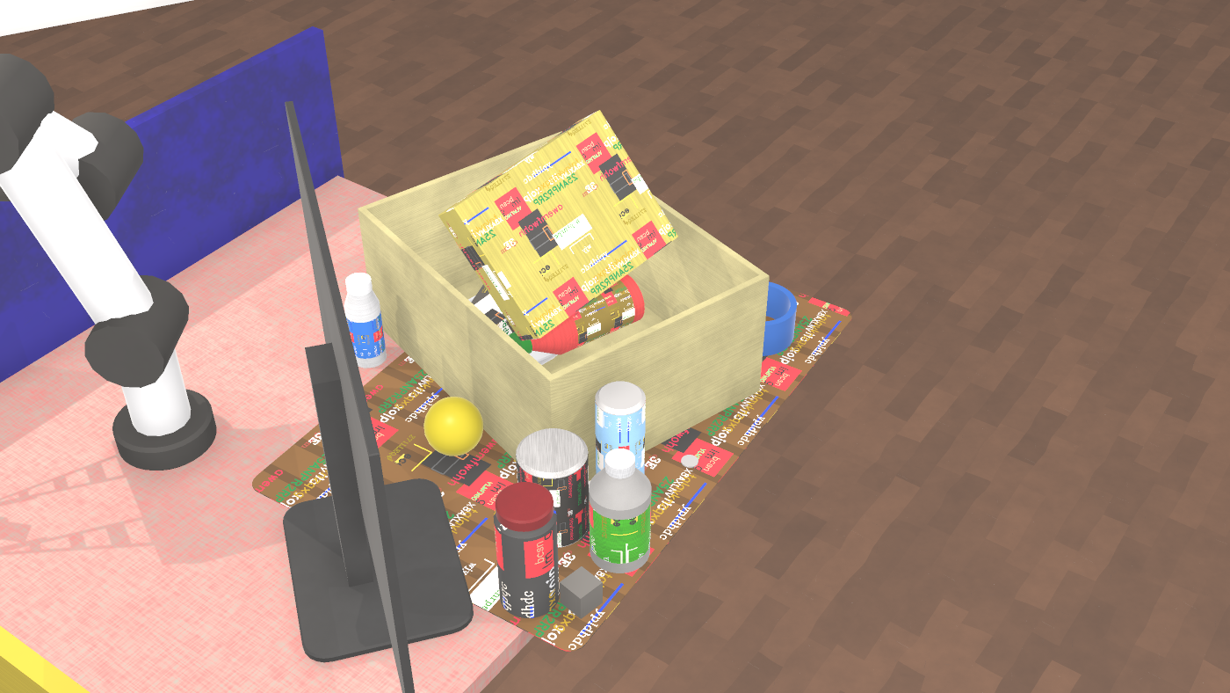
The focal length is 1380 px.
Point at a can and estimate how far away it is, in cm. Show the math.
Pixel: (620, 421)
Opposite edges: (596, 427), (644, 427)
Size in the image = 644 - 596 = 48 px
Actual size ≈ 5.0 cm
Distance from the camera = focal length · actual size / size in the image = 1380 · 5.0 / 48 = 143.8 cm
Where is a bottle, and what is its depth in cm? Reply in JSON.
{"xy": [592, 319], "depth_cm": 162.1}
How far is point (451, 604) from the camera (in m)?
1.385
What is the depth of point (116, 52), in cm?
366.4
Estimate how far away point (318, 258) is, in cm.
125.8
